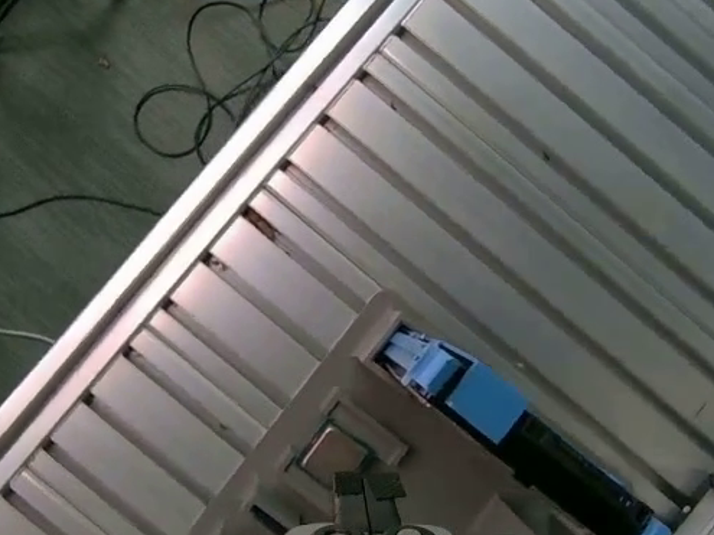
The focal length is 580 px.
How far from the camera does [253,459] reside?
14.22 inches

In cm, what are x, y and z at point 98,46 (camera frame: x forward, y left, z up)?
(119.6, 55.2, 47.2)

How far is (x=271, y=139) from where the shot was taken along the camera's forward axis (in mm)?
387

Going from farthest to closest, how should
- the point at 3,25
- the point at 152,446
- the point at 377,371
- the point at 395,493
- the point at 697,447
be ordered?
the point at 3,25
the point at 697,447
the point at 152,446
the point at 377,371
the point at 395,493

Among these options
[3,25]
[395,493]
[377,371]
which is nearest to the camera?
[395,493]

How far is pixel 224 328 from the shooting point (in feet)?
1.220

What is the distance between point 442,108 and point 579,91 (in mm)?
96

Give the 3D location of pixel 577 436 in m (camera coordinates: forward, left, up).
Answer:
(0.387, -0.147, -0.113)

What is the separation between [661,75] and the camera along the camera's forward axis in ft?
1.328

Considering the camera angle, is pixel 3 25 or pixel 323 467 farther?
pixel 3 25

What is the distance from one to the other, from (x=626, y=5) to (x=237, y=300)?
13.22 inches

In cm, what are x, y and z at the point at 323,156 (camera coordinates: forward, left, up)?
(38.3, 2.2, 7.4)

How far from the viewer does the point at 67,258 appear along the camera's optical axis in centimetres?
117.2

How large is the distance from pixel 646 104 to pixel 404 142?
0.170 metres

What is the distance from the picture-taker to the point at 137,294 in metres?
0.369

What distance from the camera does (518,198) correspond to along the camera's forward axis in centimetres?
39.3

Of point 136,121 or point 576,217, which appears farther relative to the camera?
point 136,121

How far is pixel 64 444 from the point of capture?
35.9 cm

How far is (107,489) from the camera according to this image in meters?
0.361

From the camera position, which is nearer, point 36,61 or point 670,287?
point 670,287

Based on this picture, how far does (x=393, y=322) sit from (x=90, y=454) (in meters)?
0.216

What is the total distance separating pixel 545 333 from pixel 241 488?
224mm

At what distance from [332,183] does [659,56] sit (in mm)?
244
